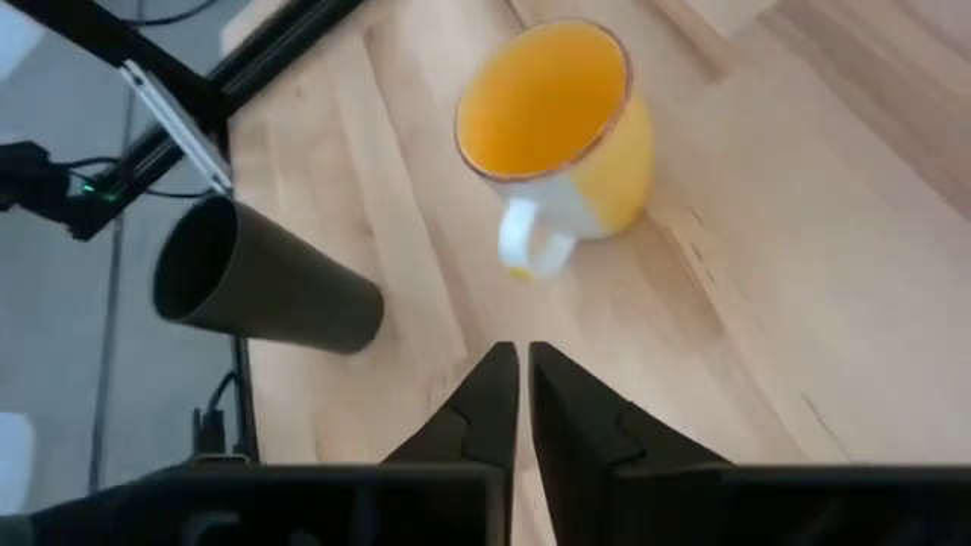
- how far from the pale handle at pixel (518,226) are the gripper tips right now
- The pale handle at pixel (518,226) is located 5.1 inches from the end effector's fingertips.
